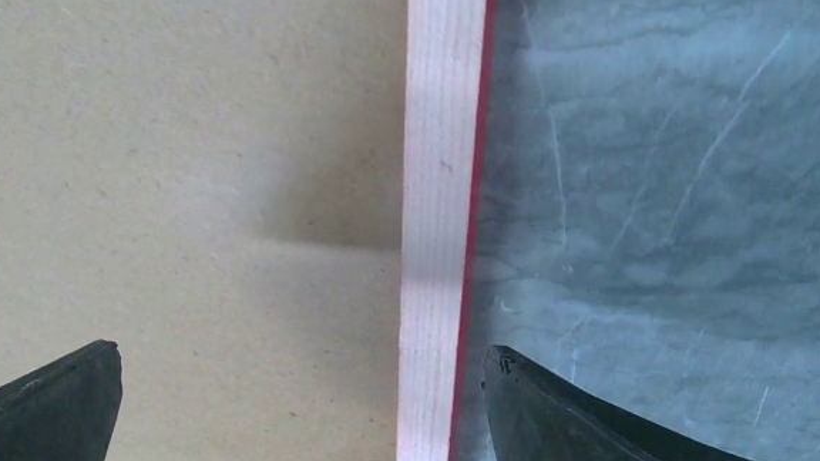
the board near x=57, y=138 from gripper fingertips: 11.6 cm
